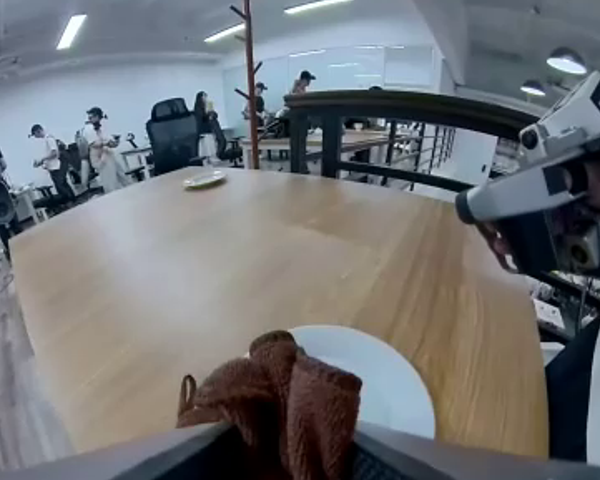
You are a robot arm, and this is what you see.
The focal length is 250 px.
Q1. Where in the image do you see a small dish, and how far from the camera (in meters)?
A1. (205,181), 0.773m

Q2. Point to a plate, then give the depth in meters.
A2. (394,381), 0.169m

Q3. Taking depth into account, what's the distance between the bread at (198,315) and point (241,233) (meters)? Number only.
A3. not visible

